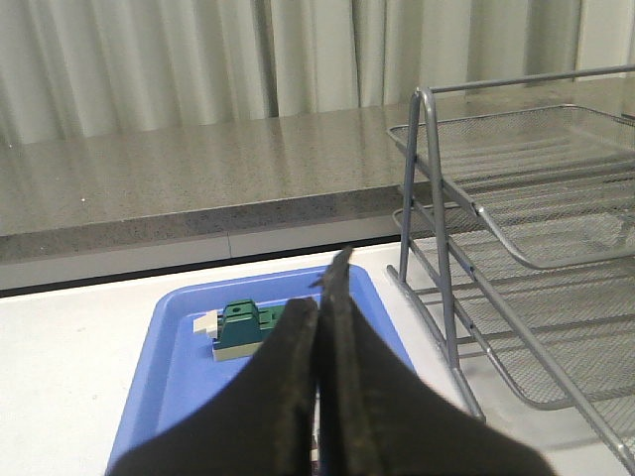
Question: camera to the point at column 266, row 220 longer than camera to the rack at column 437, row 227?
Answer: yes

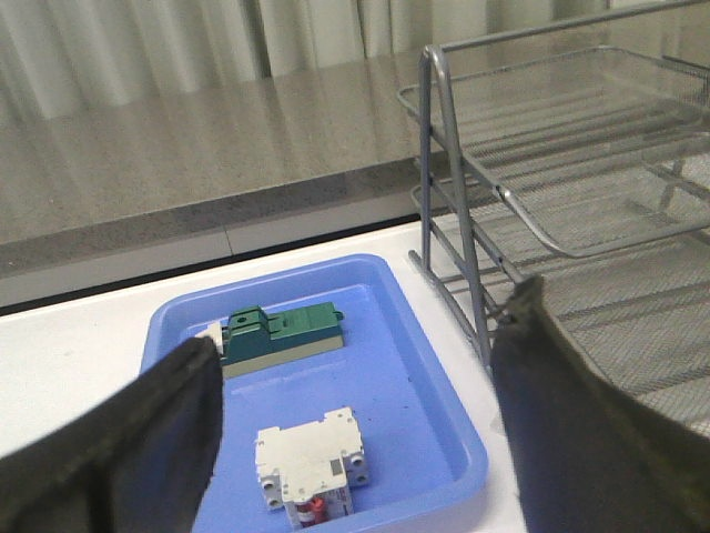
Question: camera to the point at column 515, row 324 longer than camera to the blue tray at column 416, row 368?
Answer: no

